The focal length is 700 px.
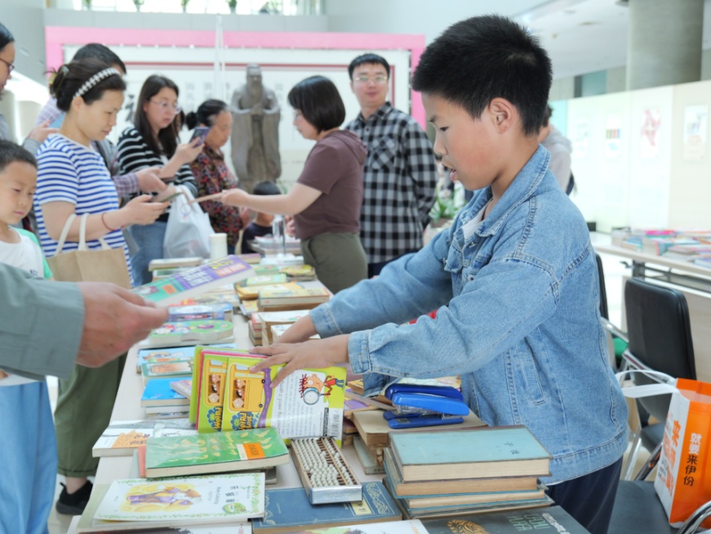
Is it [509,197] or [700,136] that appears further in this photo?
[700,136]

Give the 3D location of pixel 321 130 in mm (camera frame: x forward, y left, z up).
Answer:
(3099, 153, 604)

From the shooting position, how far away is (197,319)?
212 centimetres

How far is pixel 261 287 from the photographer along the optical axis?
2.41 m

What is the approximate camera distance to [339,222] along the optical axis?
3058 mm

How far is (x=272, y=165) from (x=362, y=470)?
527cm

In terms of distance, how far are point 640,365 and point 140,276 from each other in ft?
7.40

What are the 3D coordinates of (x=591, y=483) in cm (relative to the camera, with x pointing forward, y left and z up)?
(124, -41, -38)

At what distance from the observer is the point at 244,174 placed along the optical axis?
244 inches

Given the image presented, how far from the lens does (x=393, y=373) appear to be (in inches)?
45.0

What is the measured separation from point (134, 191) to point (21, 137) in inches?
521

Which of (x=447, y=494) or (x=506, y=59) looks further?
(x=506, y=59)

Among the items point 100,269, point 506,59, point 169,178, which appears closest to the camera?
point 506,59

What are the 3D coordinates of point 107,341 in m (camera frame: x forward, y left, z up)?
(0.93, 0.33, -0.10)

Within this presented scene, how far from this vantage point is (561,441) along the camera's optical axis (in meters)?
1.19

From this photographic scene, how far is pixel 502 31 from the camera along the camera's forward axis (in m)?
1.17

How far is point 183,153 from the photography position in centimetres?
323

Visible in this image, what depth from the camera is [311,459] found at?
1134mm

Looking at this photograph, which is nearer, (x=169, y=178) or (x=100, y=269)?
(x=100, y=269)

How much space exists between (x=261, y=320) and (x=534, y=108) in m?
0.99

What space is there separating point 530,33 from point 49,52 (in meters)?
6.40

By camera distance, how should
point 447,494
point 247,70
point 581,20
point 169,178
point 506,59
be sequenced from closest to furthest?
point 447,494 < point 506,59 < point 169,178 < point 247,70 < point 581,20

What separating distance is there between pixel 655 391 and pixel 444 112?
842 mm
